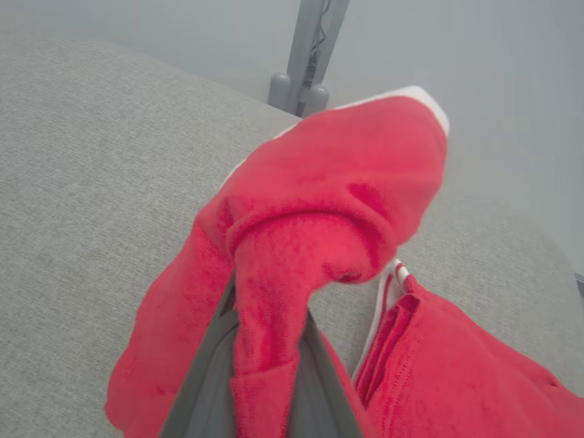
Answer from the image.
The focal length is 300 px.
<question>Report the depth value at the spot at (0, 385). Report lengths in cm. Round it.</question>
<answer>14 cm</answer>
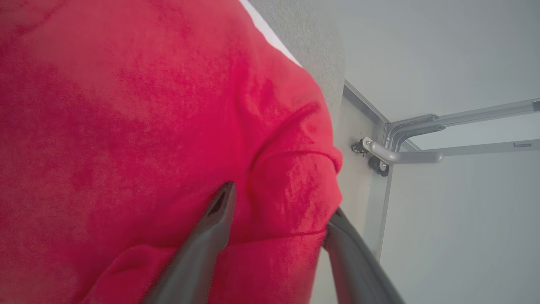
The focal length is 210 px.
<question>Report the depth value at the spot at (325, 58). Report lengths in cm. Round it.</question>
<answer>25 cm</answer>
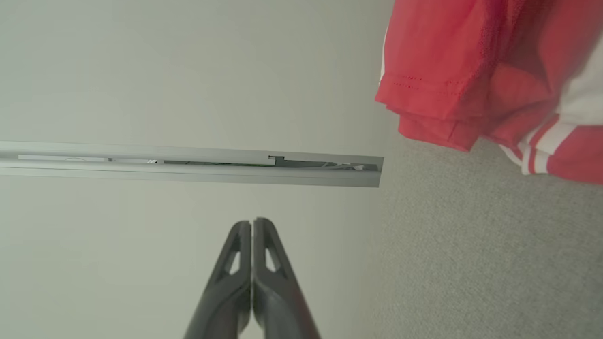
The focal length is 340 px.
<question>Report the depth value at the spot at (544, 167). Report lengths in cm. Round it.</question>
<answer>19 cm</answer>
